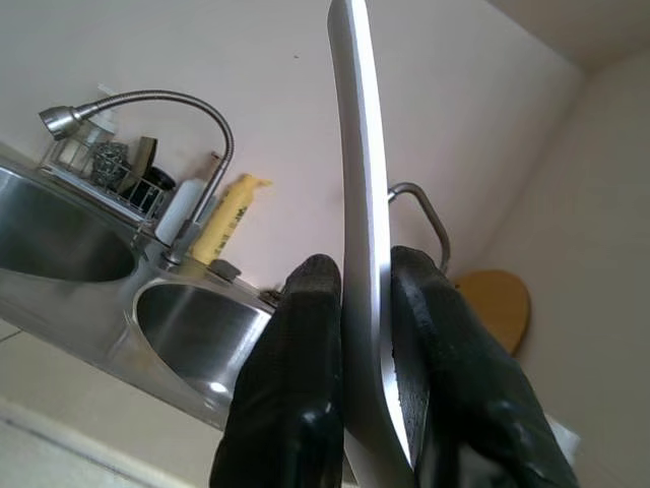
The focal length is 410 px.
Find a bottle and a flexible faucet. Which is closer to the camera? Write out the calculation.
Bottle: pixel (236, 202), depth ≈ 74.1 cm
Flexible faucet: pixel (62, 121), depth ≈ 51.1 cm
Compare the depths: 51.1 < 74.1
Closer: flexible faucet
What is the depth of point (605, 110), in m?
0.78
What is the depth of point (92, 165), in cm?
70.7
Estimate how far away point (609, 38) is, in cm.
78.4
